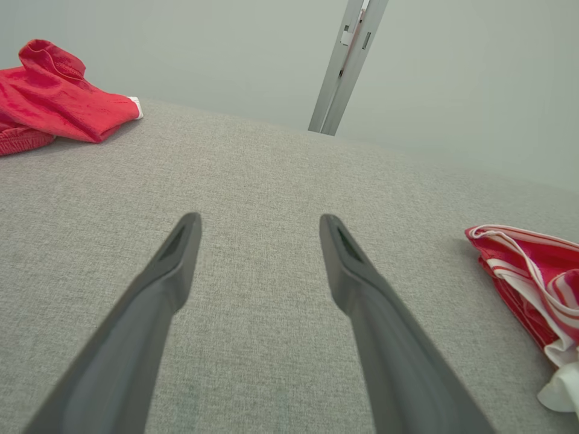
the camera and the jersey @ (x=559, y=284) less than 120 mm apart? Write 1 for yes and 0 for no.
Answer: 0
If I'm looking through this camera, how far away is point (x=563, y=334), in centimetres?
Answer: 22.3 cm or so.
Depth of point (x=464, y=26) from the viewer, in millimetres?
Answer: It's about 656 mm away.
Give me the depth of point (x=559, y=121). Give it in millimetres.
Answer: Looks like 812 mm.
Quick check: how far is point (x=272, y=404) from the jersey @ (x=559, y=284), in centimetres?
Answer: About 23.6 cm apart.
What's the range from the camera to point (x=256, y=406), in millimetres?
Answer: 161 mm, roughly.
